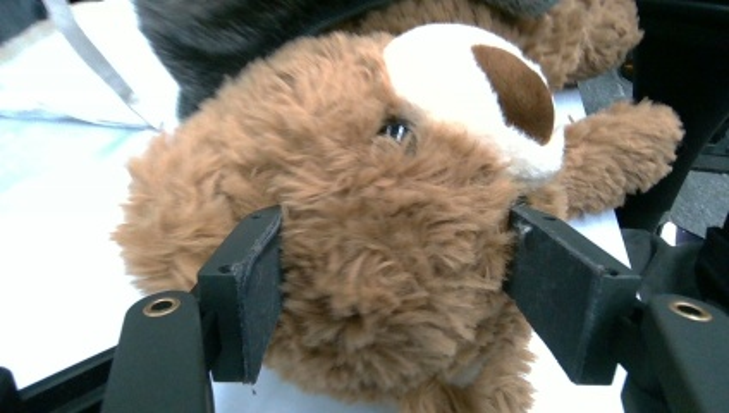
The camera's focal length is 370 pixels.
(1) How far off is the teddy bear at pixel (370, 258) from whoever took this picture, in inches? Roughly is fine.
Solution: Roughly 3 in from the viewpoint.
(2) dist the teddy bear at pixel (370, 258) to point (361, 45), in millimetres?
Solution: Best guess: 76 mm.
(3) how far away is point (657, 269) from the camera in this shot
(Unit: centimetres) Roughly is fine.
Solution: I'd estimate 29 cm.
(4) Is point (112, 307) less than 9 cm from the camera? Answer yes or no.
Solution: No.
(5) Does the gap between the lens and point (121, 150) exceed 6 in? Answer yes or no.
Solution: Yes.
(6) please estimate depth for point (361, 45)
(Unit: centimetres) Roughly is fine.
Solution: Estimated at 12 cm.
